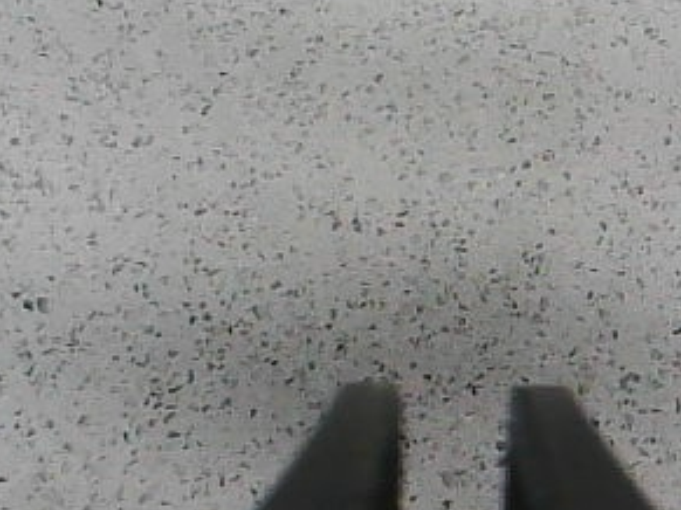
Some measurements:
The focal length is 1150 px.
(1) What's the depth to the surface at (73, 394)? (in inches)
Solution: About 11.7 in.
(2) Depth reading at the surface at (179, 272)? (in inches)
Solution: About 12.1 in.
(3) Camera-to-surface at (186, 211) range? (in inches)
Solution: About 12.3 in.
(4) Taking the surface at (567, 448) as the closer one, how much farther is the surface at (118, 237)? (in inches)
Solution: About 8.4 in.
